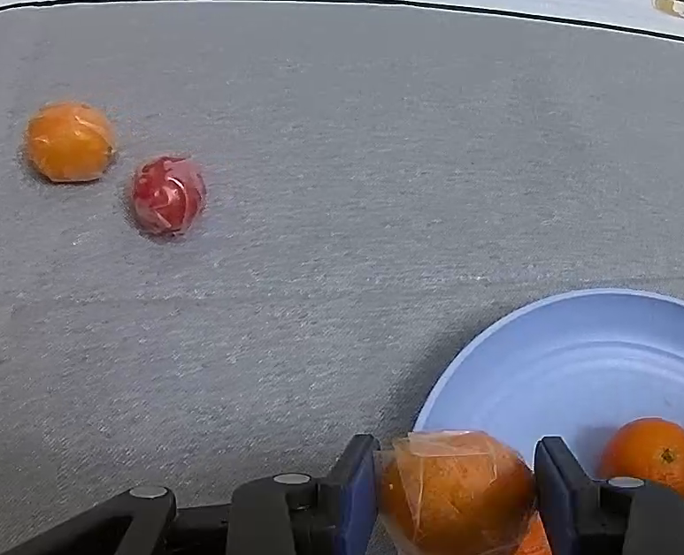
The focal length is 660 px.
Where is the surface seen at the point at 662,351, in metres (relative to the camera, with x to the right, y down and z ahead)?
(0.134, 0.031, 0.253)

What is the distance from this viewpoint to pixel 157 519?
9.0cm

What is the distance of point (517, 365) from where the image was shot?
240 mm

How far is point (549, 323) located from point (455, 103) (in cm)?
14.7

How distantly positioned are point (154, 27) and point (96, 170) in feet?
0.39

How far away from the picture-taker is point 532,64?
1.213ft

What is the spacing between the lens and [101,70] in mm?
323

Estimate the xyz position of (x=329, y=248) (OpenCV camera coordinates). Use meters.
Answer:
(-0.005, -0.012, 0.278)

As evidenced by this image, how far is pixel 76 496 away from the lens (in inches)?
8.09

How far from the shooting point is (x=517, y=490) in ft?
0.43

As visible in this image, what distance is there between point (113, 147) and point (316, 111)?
10.2 centimetres

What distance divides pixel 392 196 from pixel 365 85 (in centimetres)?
7.8

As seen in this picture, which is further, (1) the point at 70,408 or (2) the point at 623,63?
(2) the point at 623,63

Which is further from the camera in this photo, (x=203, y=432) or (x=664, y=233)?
(x=664, y=233)

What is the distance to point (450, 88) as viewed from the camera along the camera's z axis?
0.35m

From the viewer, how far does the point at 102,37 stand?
0.34m

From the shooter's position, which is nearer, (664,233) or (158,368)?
(158,368)

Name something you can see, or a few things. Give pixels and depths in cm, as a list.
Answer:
- grey cloth (394, 197): 29.8 cm
- blue plate (571, 356): 24.9 cm
- wrapped red fruit (168, 194): 25.6 cm
